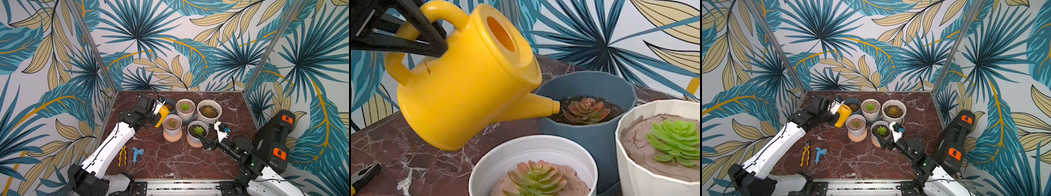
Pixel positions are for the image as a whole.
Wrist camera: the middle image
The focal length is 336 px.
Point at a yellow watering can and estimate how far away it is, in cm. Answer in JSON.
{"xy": [469, 86], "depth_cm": 31.4}
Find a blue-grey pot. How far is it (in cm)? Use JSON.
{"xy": [604, 132], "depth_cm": 39.0}
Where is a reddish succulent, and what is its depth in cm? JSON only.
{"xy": [586, 109], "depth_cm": 44.7}
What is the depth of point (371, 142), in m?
0.637
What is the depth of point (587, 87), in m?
0.508
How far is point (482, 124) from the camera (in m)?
0.345
